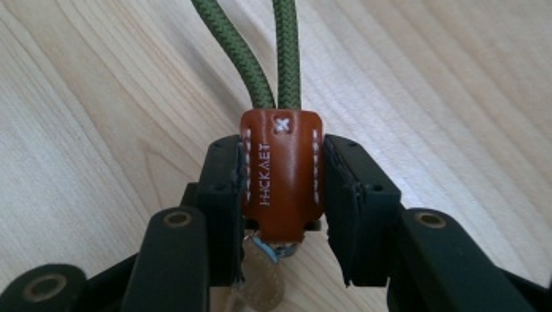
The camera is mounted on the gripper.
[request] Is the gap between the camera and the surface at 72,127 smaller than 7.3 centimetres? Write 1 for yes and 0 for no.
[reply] 0
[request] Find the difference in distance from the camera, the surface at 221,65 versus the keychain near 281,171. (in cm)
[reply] about 4.8 centimetres
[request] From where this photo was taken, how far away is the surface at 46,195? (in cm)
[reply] about 13.8 centimetres
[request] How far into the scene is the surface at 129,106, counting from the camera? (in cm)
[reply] about 14.1 centimetres
